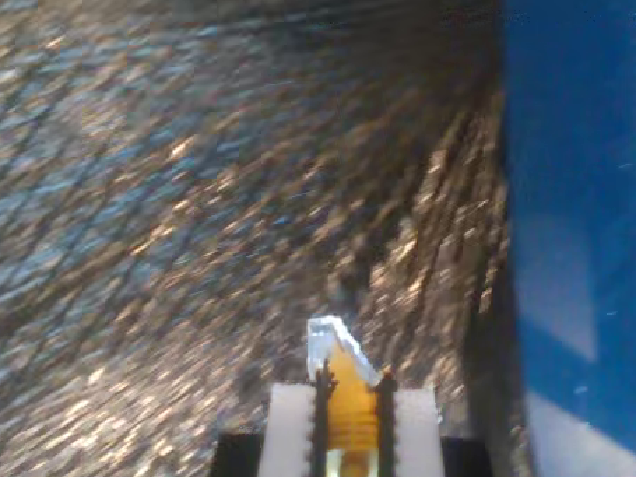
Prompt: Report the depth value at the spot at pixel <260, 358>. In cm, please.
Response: approx. 27.5 cm

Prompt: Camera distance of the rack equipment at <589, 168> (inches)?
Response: approx. 13.6 in

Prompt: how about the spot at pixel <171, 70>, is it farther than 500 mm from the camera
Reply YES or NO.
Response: NO

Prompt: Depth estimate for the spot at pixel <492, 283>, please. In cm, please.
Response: approx. 30.5 cm

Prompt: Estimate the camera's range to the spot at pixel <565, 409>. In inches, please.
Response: approx. 14.4 in

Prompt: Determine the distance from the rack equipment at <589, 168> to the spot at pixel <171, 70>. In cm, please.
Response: approx. 18.2 cm

